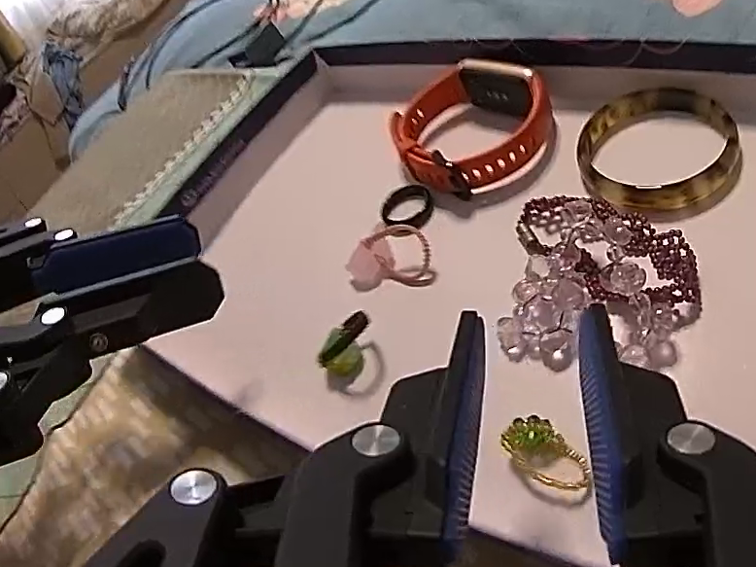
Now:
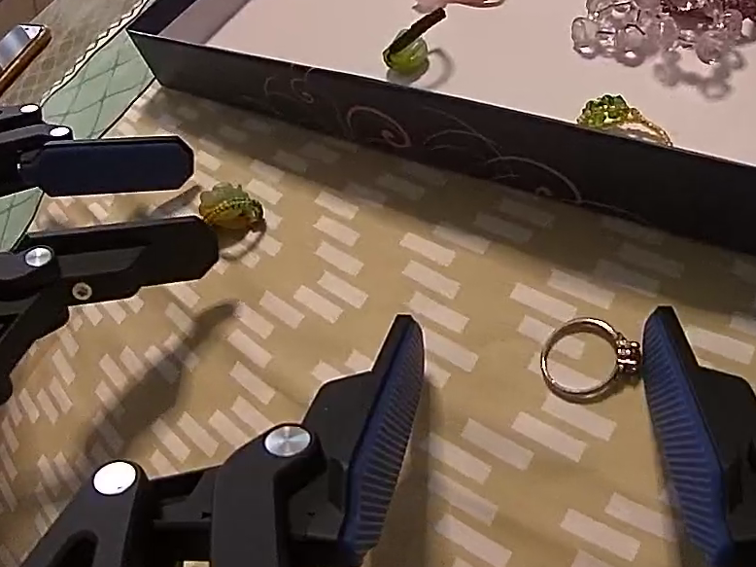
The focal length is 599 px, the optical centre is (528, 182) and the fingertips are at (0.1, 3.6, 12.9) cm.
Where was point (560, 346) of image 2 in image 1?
out of view
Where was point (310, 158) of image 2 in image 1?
[266, 457]
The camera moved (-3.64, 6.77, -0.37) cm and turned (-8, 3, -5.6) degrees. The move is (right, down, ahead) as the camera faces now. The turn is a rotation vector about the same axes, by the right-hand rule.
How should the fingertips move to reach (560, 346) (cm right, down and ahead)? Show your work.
Match in image 1: out of view, so can't triangulate
Depth ≈ 13.0 cm
Right of the camera = (x - centre x) × depth / focal length = (560 - 528) × 13.0 / 599 = 0.7 cm
Down from the camera = (y - centre y) × depth / focal length = (346 - 182) × 13.0 / 599 = 3.6 cm
From the fingertips = (right, down, depth) - fingertips = (0.7, 3.6, 13.0) - (0.1, 3.6, 12.9) = (0.6, 0.0, 0.1) cm
Between the fingers? yes
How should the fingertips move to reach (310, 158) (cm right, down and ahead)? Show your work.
Match in image 1: (266, 457)
Lens distortion: too large to triangulate
Depth ≈ 18.2 cm
Right of the camera ≈ -6.9 cm
Down from the camera ≈ -0.8 cm
From the fingertips = (right, down, depth) - fingertips = (-6.9, -0.8, 18.2) - (0.1, 3.6, 12.9) = (-7.0, -4.4, 5.3) cm
Between the fingers? no
